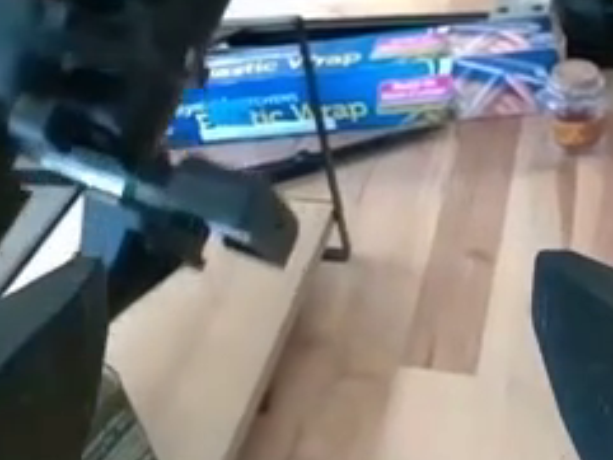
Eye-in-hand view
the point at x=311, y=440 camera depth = 0.464m
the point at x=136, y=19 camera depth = 0.276m
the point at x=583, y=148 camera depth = 0.607m
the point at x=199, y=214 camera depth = 0.265m
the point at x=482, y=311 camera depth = 0.511m
